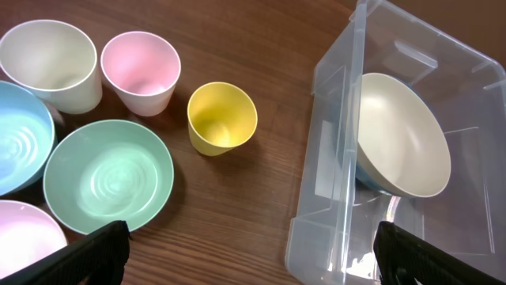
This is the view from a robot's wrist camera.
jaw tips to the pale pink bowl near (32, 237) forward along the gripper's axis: 0.119 m
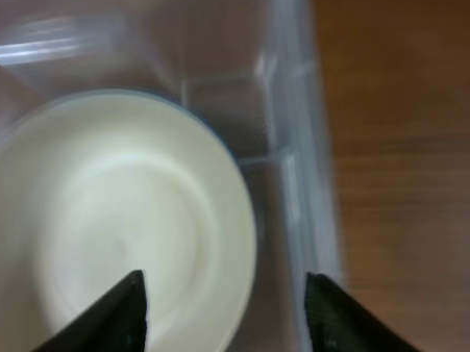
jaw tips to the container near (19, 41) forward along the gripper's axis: 0.253 m
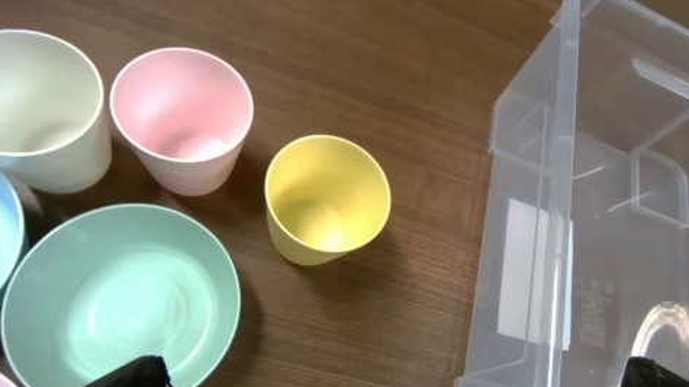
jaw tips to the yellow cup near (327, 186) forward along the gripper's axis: 0.248 m
